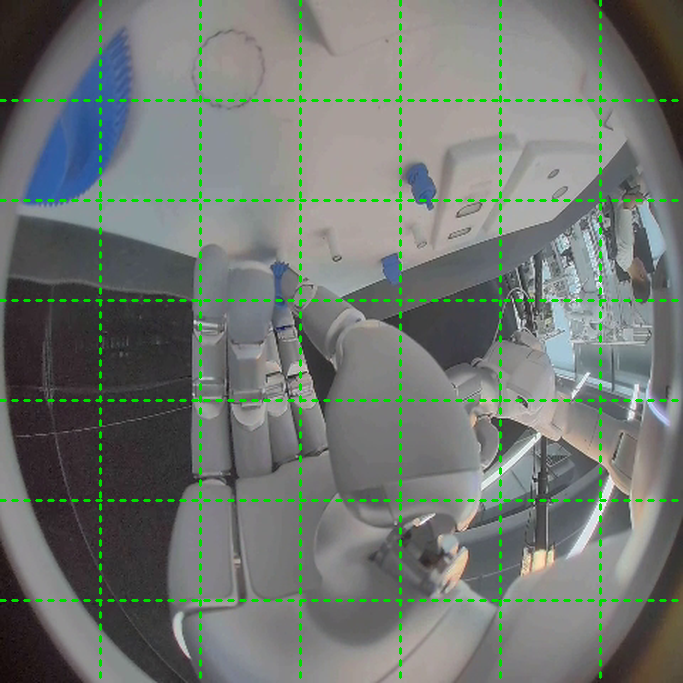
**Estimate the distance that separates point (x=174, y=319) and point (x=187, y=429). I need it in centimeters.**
28.3cm.

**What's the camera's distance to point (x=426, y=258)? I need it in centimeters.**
22.0cm.

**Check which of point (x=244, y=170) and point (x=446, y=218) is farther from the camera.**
Point (x=446, y=218).

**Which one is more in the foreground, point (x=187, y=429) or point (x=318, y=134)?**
Point (x=318, y=134).

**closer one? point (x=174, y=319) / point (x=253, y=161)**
Point (x=253, y=161).

